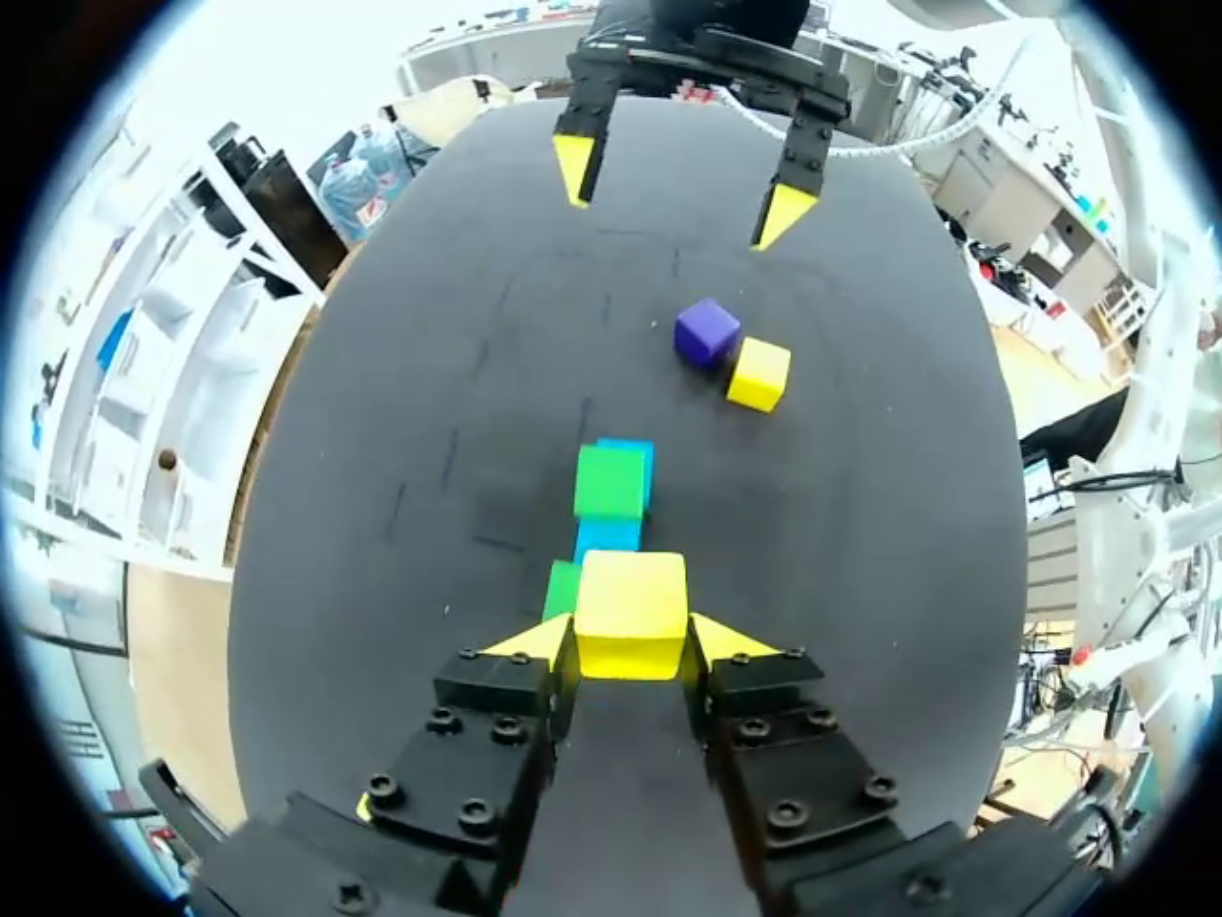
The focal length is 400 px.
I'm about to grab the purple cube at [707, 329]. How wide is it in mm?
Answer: 38 mm.
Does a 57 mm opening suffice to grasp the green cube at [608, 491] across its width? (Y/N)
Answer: Y.
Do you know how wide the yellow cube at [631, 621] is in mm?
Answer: 30 mm.
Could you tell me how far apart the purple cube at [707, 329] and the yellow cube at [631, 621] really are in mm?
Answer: 189 mm.
